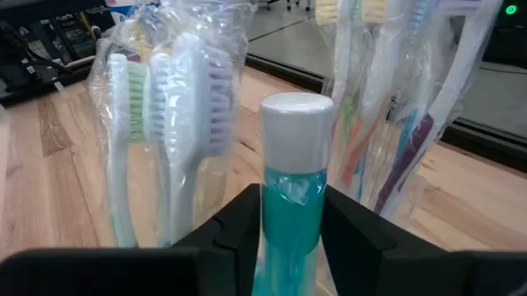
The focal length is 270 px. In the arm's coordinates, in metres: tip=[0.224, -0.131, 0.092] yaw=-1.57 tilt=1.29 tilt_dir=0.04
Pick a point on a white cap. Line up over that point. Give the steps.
White cap: pixel (297, 112)
Where the gripper would land: (289, 194)
Offset right in the image ≈ 0.006 m
Offset up in the image ≈ -0.010 m, after correcting for the viewing angle (in raw pixels, the point is above the landing spot)
Image right, in the arm's axes = (cos(yaw), sin(yaw)) = (cos(-1.57), sin(-1.57)) = (0.001, -1.000)
Image up, in the arm's axes = (-sin(yaw), cos(yaw)) = (1.000, 0.001)
Move = offset right · image right + offset up · image up = 0.006 · (0.001, -1.000) + (-0.010) · (1.000, 0.001) = (-0.010, -0.006) m
Target = tip + move = (0.224, -0.131) + (-0.010, -0.006) = (0.214, -0.137) m
Distance to move = √((-0.010)² + (-0.006)²) = 0.012 m
Lined up to begin with (within 0.02 m)? 0.012 < 0.02, so yes
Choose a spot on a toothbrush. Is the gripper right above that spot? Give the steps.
Toothbrush: pixel (426, 131)
Where the gripper would land: (289, 194)
Offset right in the image ≈ 0.058 m
Offset up in the image ≈ 0.015 m
Image right, in the arm's axes = (cos(yaw), sin(yaw)) = (cos(-1.57), sin(-1.57)) = (0.001, -1.000)
Image up, in the arm's axes = (-sin(yaw), cos(yaw)) = (1.000, 0.001)
Move = offset right · image right + offset up · image up = 0.058 · (0.001, -1.000) + 0.015 · (1.000, 0.001) = (0.015, -0.058) m
Target = tip + move = (0.224, -0.131) + (0.015, -0.058) = (0.239, -0.189) m
Distance to move = √(0.015² + (-0.058)²) = 0.060 m
Lined up (within 0.02 m)? 0.060 ≥ 0.02, so no
